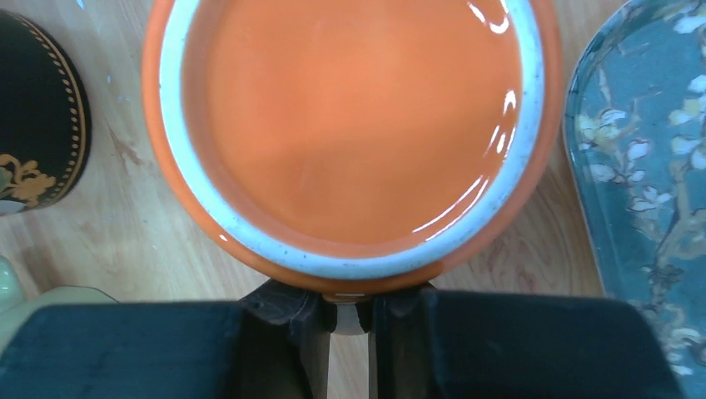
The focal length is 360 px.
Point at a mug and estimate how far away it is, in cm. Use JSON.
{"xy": [349, 269], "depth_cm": 7.7}
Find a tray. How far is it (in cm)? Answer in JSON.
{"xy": [636, 100], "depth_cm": 13.3}
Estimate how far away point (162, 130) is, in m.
0.074
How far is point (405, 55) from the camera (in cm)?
7.7
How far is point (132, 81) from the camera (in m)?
0.174
